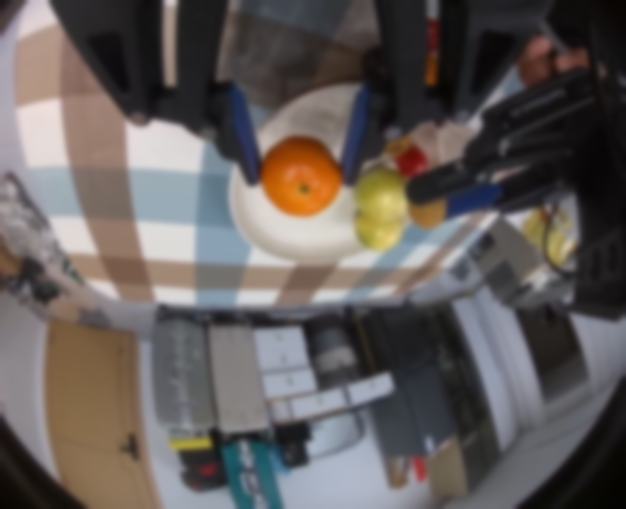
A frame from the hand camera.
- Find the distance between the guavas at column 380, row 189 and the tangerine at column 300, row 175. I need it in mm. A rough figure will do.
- 134 mm
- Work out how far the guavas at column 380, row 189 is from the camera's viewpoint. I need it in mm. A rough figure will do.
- 228 mm
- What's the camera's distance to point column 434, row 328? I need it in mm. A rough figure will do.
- 2595 mm
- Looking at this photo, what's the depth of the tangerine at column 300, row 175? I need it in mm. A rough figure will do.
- 121 mm
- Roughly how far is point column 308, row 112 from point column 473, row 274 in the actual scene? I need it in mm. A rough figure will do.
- 3398 mm
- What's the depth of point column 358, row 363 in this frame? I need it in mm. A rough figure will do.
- 2075 mm
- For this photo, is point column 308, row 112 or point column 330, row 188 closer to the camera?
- point column 330, row 188
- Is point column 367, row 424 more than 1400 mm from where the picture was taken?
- yes
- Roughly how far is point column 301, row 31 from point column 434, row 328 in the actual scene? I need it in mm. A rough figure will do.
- 3283 mm
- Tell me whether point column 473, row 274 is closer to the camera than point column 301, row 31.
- no
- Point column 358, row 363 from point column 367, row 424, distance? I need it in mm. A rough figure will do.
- 747 mm
